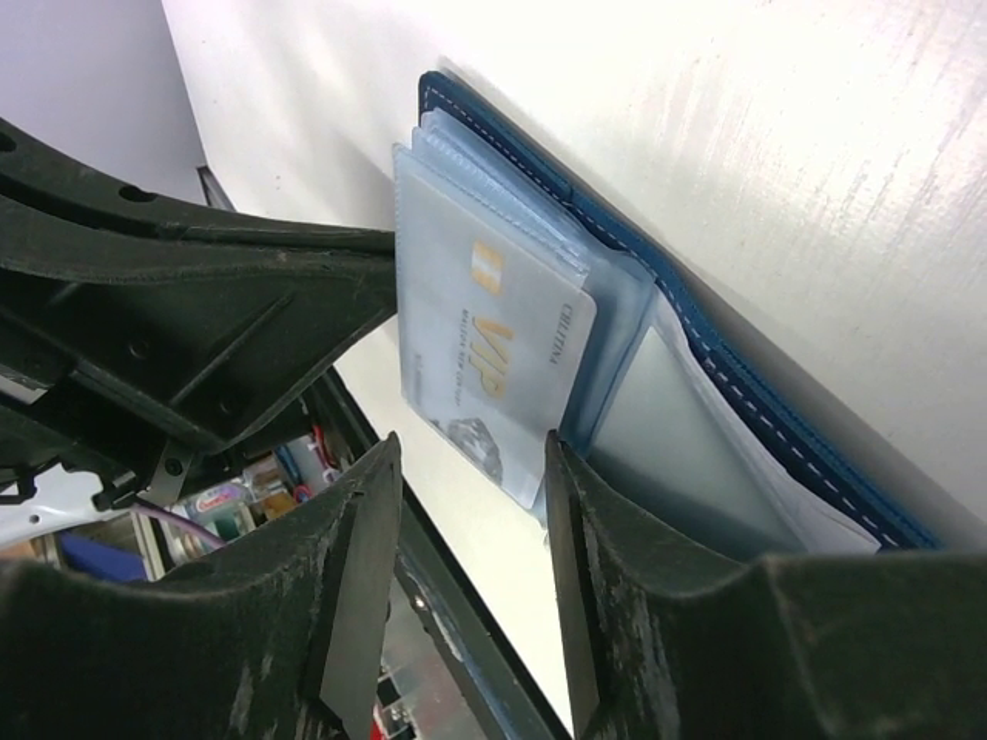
**From the jaws, how far left or right is the blue cover near (787, 435)? I need it in m.**
right: 0.050

